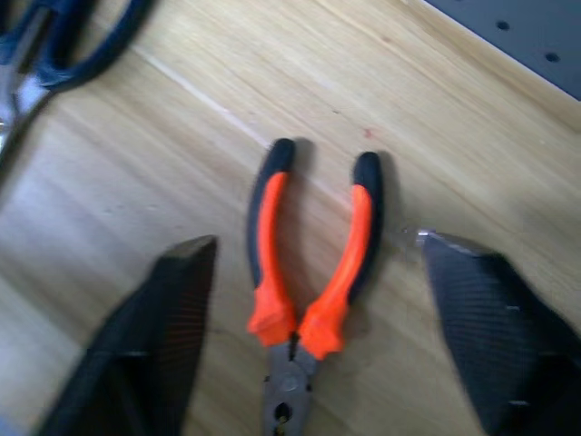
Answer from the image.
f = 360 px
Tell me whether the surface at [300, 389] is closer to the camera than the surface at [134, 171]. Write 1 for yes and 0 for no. 1
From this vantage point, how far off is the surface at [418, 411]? 0.161 metres
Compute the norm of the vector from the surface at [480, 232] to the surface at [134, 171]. 0.170 metres
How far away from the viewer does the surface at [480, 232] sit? 0.163 metres
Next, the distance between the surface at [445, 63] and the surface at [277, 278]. 0.129 metres
